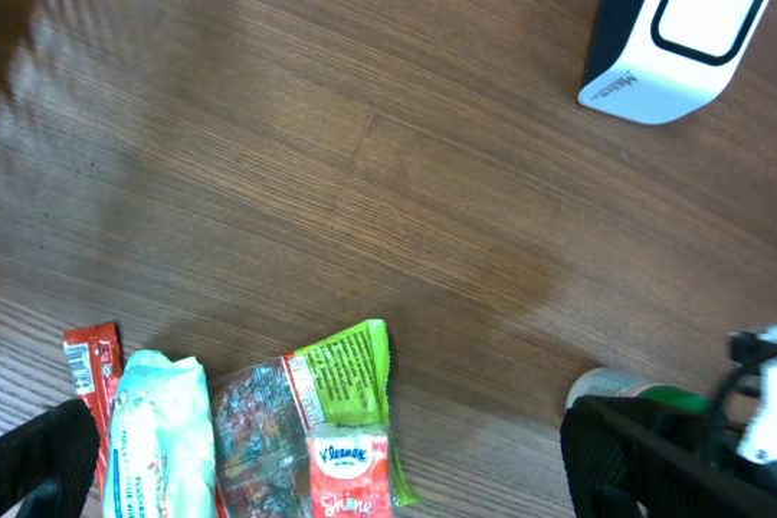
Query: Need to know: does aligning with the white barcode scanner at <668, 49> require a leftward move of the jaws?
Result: No
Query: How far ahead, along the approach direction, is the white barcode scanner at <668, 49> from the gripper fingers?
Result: 28.4 centimeters
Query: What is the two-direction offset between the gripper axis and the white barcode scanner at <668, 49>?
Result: 23.5 centimeters right, 6.2 centimeters up
